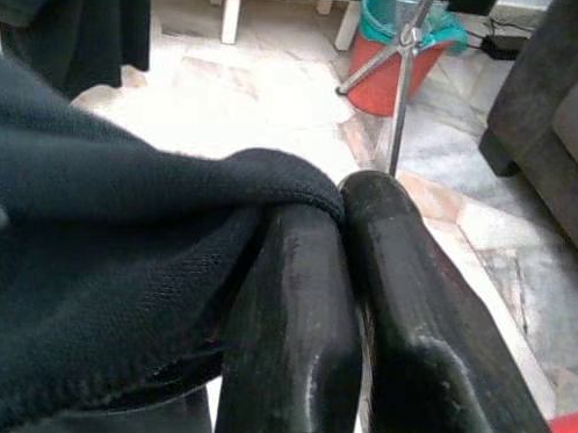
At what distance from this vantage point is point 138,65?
1064 mm

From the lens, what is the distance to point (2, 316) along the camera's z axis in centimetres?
7.8

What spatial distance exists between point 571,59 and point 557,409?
2.253ft

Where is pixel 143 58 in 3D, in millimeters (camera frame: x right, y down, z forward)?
(-335, -362, 1052)

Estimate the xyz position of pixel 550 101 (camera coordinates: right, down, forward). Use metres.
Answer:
(0.564, -0.249, 1.050)

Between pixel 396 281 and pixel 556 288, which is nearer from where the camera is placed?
pixel 396 281

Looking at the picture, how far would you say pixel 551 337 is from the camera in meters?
0.978

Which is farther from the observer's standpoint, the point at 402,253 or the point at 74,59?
the point at 74,59

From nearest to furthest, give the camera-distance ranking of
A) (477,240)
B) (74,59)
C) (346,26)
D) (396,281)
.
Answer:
1. (396,281)
2. (74,59)
3. (477,240)
4. (346,26)

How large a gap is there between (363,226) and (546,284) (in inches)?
44.66

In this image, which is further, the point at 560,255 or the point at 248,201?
the point at 560,255

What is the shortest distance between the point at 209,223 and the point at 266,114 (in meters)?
1.163

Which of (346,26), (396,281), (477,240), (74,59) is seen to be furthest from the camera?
(346,26)

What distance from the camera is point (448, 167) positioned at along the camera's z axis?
4.053 ft

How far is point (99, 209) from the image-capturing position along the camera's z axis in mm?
78

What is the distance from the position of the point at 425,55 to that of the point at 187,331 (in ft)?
3.862

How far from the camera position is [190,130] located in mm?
1109

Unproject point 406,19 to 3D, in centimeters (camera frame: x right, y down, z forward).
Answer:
(26.1, -43.9, 105.8)

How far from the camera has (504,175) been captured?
125.4 centimetres

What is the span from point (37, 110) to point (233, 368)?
6.5 centimetres

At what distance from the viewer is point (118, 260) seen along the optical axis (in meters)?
0.080

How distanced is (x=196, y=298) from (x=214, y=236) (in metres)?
0.011

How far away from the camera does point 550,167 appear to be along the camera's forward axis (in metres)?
1.076
